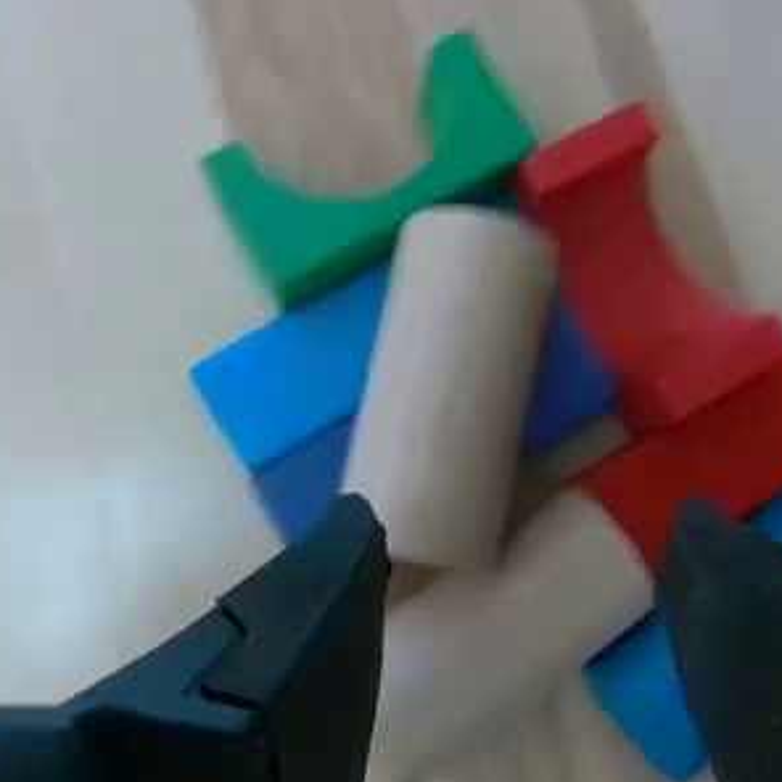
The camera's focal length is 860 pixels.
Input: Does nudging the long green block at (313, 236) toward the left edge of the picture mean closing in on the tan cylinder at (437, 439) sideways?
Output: no
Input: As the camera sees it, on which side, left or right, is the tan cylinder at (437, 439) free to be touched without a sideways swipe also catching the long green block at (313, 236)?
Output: right
